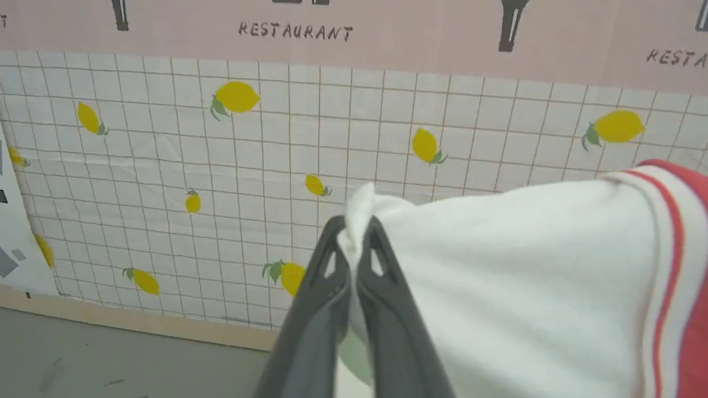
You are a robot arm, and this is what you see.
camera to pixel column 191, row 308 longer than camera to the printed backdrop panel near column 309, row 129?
Yes.
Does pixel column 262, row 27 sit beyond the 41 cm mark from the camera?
Yes.
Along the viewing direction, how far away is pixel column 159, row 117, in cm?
~63.8 cm.
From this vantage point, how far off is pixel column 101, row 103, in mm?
~636 mm.
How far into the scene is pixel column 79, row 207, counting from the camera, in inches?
~28.8 in.
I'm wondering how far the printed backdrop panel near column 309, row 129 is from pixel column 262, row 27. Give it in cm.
~16.8 cm.
